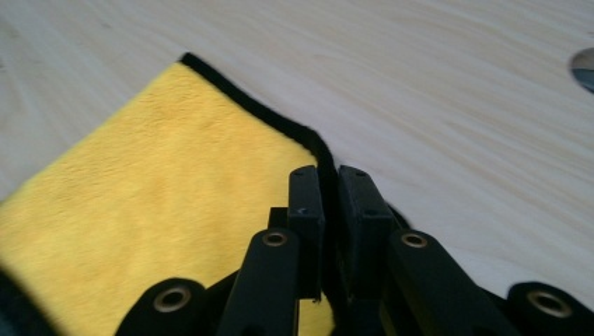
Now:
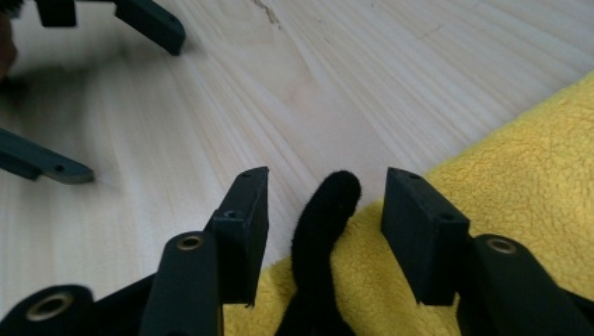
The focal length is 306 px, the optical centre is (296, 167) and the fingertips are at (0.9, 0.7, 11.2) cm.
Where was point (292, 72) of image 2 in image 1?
[5, 105]
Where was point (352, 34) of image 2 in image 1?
[60, 68]
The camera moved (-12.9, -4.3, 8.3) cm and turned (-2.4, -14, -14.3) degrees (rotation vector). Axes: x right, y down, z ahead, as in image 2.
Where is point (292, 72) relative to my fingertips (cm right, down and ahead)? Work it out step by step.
Match in image 1: (5, 105)
Lens distortion: small
Without the rotation = (5, 105) rotated by (2.4, 14, 14.3) degrees = (140, 52)
Disparity in x = 140 - 292 = -152 px
Pixels from centre = 140 - 296 = -156 px
Depth = (focal length * move right - pixels from centre * move ahead) / disparity = (306 * (-12.9) - (-156) * 8.3) / (-152) = (-3947.4 - (-1294.8)) / (-152) = -2652.6 / (-152) = 17.5 cm
Right of the camera = (x - centre x) * depth / focal length = (292 - 296) * 17.5 / 306 = -0.2 cm
Down from the camera = (y - centre y) * depth / focal length = (72 - 167) * 17.5 / 306 = -5.4 cm
Offset = (right, down, depth) - fingertips = (-0.2, -5.4, 17.5) - (0.9, 0.7, 11.2) = (-1.1, -6.1, 6.3) cm
Between the fingers? no
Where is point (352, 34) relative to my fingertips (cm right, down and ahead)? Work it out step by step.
Match in image 1: (60, 68)
Lens distortion: small
Without the rotation = (60, 68) rotated by (2.4, 14, 14.3) degrees = (187, 27)
Disparity in x = 187 - 352 = -165 px
Pixels from centre = 187 - 296 = -109 px
Depth = (focal length * move right - pixels from centre * move ahead) / disparity = (306 * (-12.9) - (-109) * 8.3) / (-165) = (-3947.4 - (-904.7)) / (-165) = -3042.7 / (-165) = 18.4 cm
Right of the camera = (x - centre x) * depth / focal length = (352 - 296) * 18.4 / 306 = 3.4 cm
Down from the camera = (y - centre y) * depth / focal length = (34 - 167) * 18.4 / 306 = -8.0 cm
Offset = (right, down, depth) - fingertips = (3.4, -8.0, 18.4) - (0.9, 0.7, 11.2) = (2.5, -8.7, 7.2) cm
Between the fingers? no
